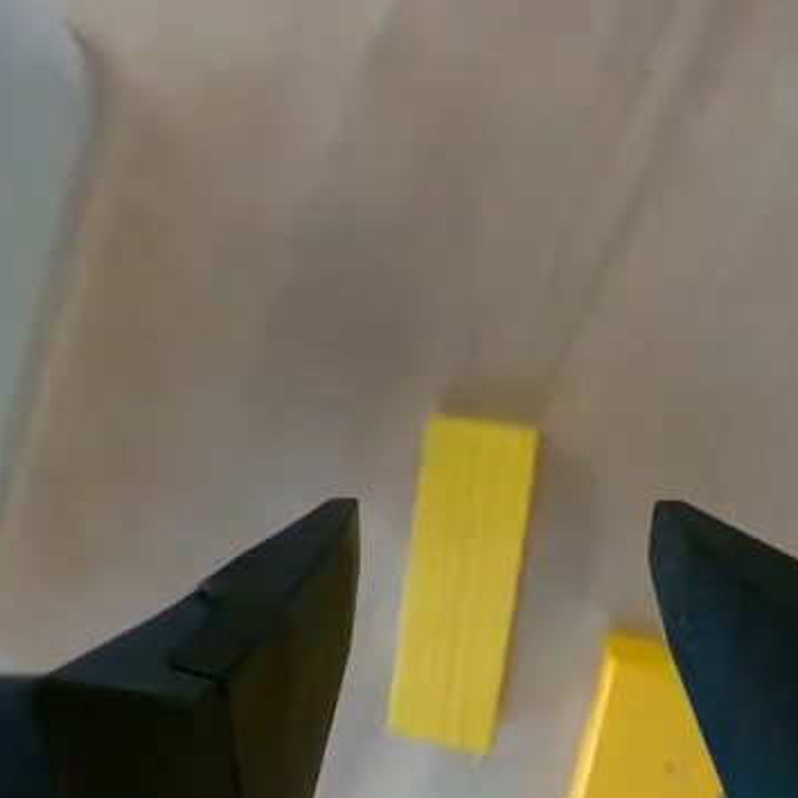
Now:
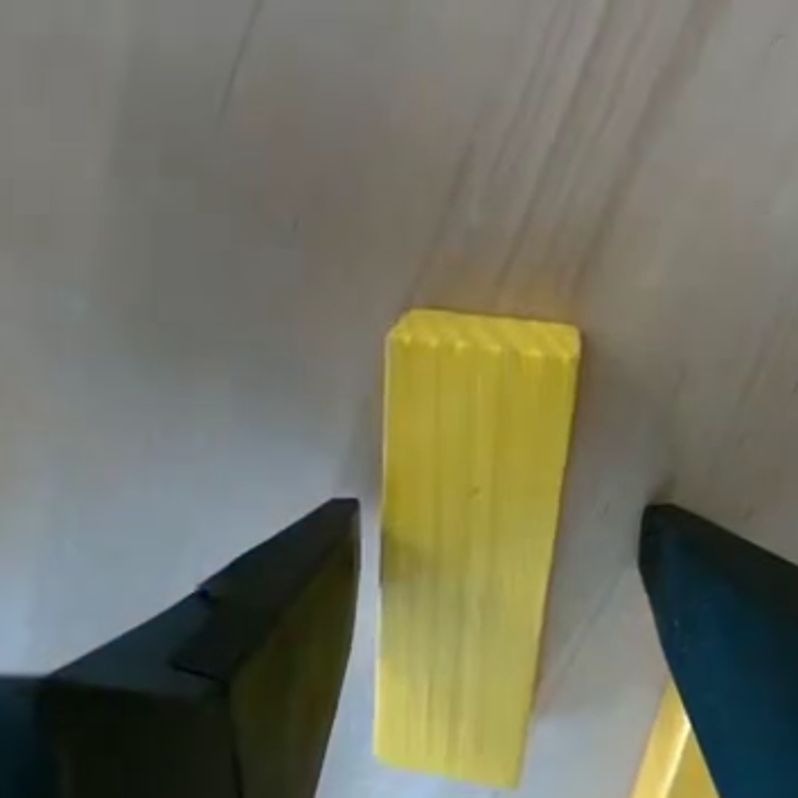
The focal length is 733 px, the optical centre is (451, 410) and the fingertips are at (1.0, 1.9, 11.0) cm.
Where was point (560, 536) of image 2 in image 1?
[523, 571]
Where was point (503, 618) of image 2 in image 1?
[486, 620]
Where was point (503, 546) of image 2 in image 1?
[486, 577]
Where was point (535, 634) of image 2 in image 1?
[504, 645]
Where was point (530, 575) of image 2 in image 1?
[502, 599]
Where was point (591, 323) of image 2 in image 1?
[546, 426]
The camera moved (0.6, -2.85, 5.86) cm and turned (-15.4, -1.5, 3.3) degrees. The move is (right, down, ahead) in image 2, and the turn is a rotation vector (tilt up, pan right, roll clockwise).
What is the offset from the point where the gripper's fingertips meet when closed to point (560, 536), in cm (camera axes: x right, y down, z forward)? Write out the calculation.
Same point in image 1: (523, 571)
Lens distortion: small
With the camera's turn undone = (523, 571) rotated by (15.4, 1.5, -3.3) degrees = (544, 367)
Shift in y = 367 - 536 = -169 px
Pixels from centre = 367 - 410 = -43 px
Depth = (focal length · move down - pixels from centre · move ahead) / shift = (733 · (-2.85) - (-43) · 5.86) / (-169) = (-2089.05 - (-251.98)) / (-169) = -1837.07 / (-169) = 10.9 cm
Right of the camera = (x - centre x) · depth / focal length = (560 - 451) · 10.9 / 733 = 1.6 cm
Down from the camera = (y - centre y) · depth / focal length = (536 - 410) · 10.9 / 733 = 1.9 cm
From the fingertips = (right, down, depth) - fingertips = (1.6, 1.9, 10.9) - (1.0, 1.9, 11.0) = (0.6, 0.0, -0.1) cm
Would closing now pinch that exact spot? yes
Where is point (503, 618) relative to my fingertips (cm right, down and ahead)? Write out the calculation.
Same point in image 1: (486, 620)
Lens distortion: small
With the camera's turn undone = (486, 620) rotated by (15.4, 1.5, -3.3) degrees = (510, 415)
Shift in y = 415 - 618 = -203 px
Pixels from centre = 415 - 410 = 5 px
Depth = (focal length · move down - pixels from centre · move ahead) / shift = (733 · (-2.85) - 5 · 5.86) / (-203) = (-2089.05 - 29.3) / (-203) = -2118.35 / (-203) = 10.4 cm
Right of the camera = (x - centre x) · depth / focal length = (503 - 451) · 10.4 / 733 = 0.7 cm
Down from the camera = (y - centre y) · depth / focal length = (618 - 410) · 10.4 / 733 = 3.0 cm
From the fingertips = (right, down, depth) - fingertips = (0.7, 3.0, 10.4) - (1.0, 1.9, 11.0) = (-0.3, 1.1, -0.6) cm
Would closing now pinch that exact spot? yes
